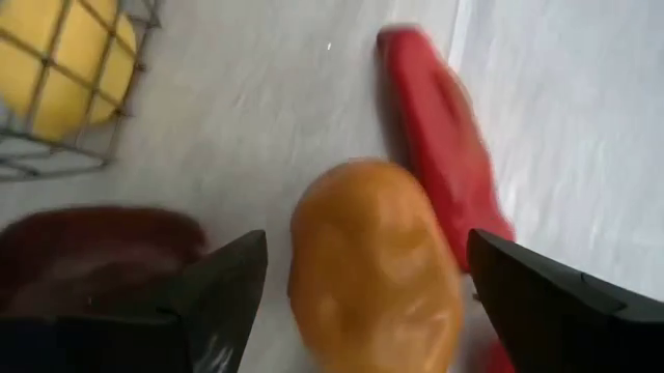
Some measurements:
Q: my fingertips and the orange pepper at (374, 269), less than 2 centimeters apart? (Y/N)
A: Y
